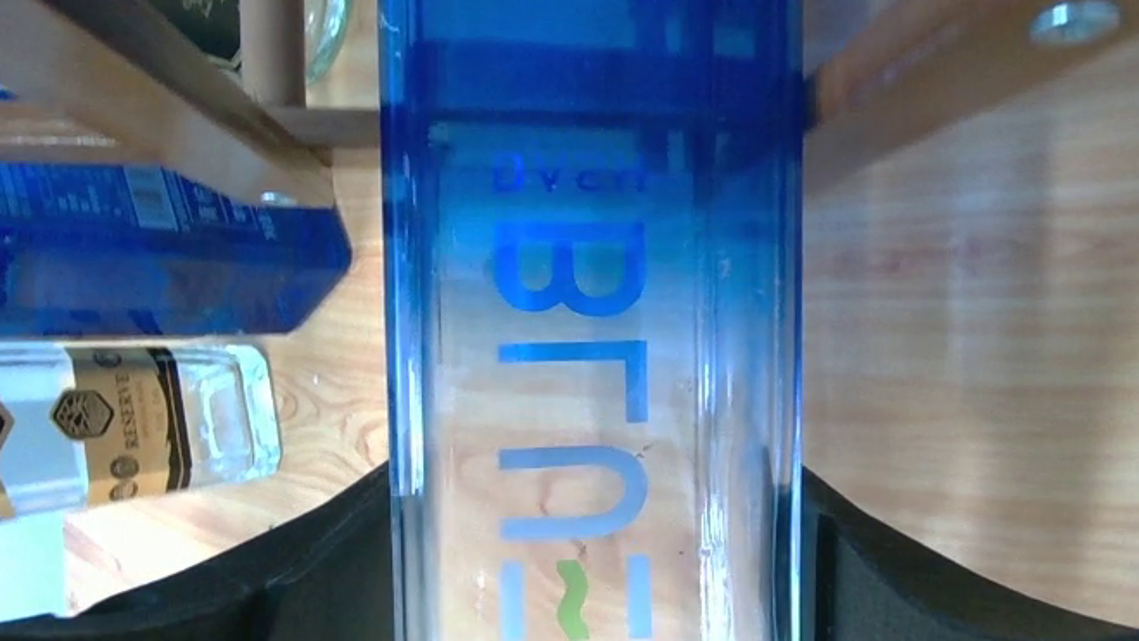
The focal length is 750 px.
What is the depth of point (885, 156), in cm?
16.7
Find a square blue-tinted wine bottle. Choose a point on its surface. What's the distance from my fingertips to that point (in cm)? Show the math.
Where the fingertips would meet: pixel (600, 472), depth: about 14.9 cm
Square blue-tinted wine bottle: pixel (593, 111), depth: about 10.2 cm
Forward = object depth - fingertip depth = 10.2 - 14.9 = -4.7 cm
Right of the fingertips: about 0.1 cm
Down from the fingertips: about -5.6 cm
Straight-line distance = sqrt(forward^2 + right^2 + down^2) = sqrt((-4.7)^2 + 0.1^2 + (-5.6)^2) = 7.3 cm
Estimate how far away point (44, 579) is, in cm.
56.2
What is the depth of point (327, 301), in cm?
31.2
